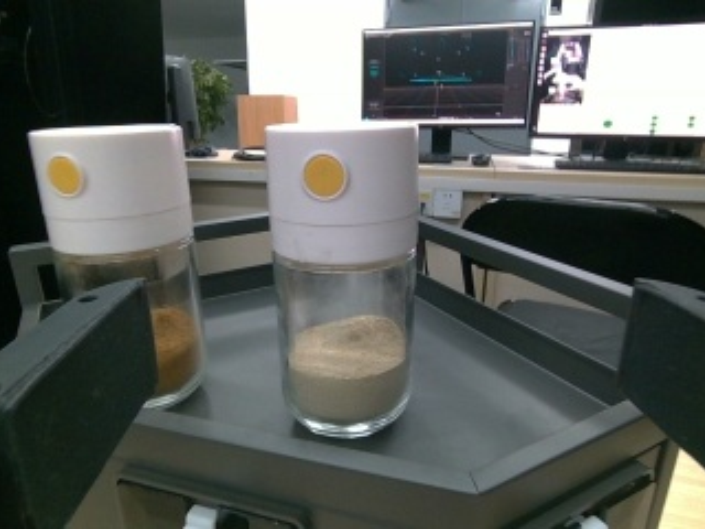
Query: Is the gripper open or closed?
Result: The gripper is open.
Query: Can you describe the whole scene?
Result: Glass containers with white lids and powder inside stand on a dark grey tray, with dark gripper fingers reaching in from the sides. Behind the tray there is a black chair and a desk with computer screens on it. A green plant can be seen further back on the left.
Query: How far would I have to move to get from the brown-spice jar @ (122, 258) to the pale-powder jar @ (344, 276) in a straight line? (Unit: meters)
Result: The segment joining the brown-spice jar @ (122, 258) and the pale-powder jar @ (344, 276) has a length of 0.098m.
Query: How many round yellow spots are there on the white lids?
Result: Two yellow spots.
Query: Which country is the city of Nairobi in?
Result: Nairobi is in Kenya.
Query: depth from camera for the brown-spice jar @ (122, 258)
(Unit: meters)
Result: The range from the camera to the brown-spice jar @ (122, 258) is 0.205m.
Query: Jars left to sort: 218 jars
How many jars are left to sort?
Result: There are 218 jars left to sort.
